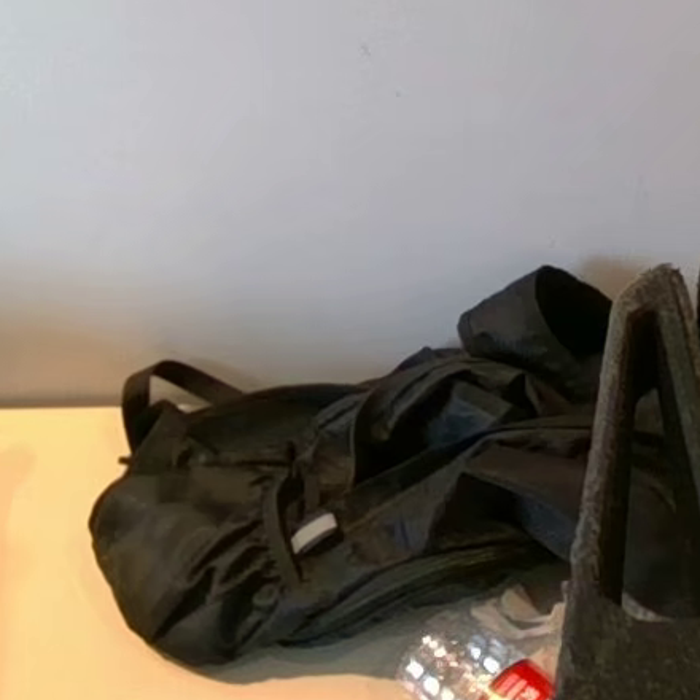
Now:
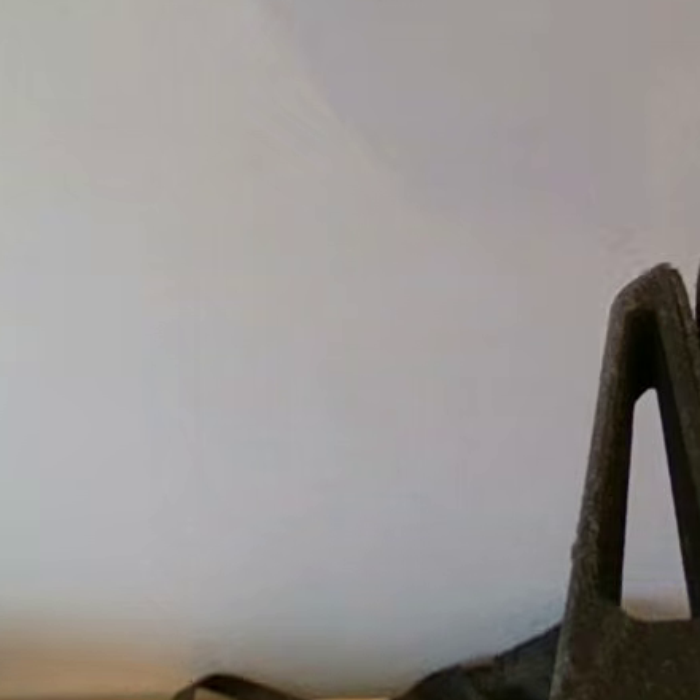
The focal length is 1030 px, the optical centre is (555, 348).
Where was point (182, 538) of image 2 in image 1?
[137, 162]
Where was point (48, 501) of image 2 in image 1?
out of view
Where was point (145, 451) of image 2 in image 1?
[96, 28]
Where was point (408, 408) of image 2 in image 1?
out of view
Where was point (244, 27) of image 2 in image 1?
out of view
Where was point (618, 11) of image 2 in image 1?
out of view
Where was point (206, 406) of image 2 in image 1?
out of view
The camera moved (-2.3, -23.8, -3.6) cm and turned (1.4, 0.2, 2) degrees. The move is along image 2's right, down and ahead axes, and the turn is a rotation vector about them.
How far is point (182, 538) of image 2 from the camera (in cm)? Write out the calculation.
In image 1: (137, 162)
Lens distortion: small
Corrected for the turn = (137, 162) rotated by (-1.4, -0.2, -2) degrees = (129, 202)
Shift in y = 202 - 538 = -336 px
Pixels from centre = 202 - 348 = -146 px
Depth = (focal length · move down - pixels from centre · move ahead) / shift = (1030 · (-23.8) - (-146) · (-3.6)) / (-336) = (-24514 - 525.6) / (-336) = -25039.6 / (-336) = 74.5 cm
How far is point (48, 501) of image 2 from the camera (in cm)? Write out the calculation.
In image 1: out of view, so can't triangulate
Depth ≈ 70.9 cm
